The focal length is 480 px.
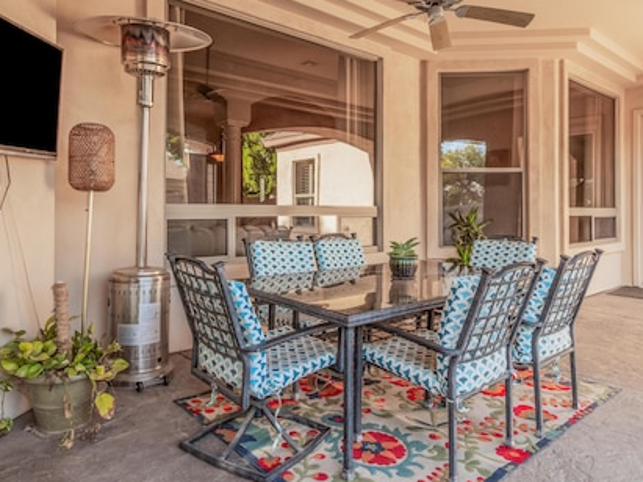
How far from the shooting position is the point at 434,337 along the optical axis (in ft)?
9.03

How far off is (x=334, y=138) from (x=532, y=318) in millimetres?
2795

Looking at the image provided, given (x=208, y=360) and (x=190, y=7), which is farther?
(x=190, y=7)

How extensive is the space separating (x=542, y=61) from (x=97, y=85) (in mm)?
4705

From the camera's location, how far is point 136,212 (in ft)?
10.9

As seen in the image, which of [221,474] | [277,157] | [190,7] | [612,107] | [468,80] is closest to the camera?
[221,474]

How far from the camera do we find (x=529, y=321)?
2716mm

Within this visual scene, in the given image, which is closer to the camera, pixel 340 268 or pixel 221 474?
pixel 221 474

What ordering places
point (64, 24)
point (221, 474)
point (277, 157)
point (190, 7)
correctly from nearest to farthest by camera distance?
point (221, 474) < point (64, 24) < point (190, 7) < point (277, 157)

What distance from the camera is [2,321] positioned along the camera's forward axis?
246cm

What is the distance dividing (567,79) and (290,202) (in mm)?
3683

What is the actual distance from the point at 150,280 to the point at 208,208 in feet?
3.29

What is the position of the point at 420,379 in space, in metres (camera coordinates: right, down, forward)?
(0.44, 0.62, 2.18)

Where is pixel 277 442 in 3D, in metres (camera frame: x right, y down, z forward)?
(-0.21, 0.97, 2.37)

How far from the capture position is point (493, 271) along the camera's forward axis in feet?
6.29

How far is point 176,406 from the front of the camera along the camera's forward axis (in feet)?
9.24

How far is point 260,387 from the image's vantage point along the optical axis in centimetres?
207

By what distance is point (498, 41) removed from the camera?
5.18m

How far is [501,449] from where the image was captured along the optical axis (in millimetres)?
2353

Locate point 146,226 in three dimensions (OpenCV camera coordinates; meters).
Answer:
(-1.19, -0.11, 3.24)

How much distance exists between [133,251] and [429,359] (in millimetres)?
2230

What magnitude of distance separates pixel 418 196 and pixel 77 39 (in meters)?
3.76

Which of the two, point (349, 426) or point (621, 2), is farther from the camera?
point (621, 2)
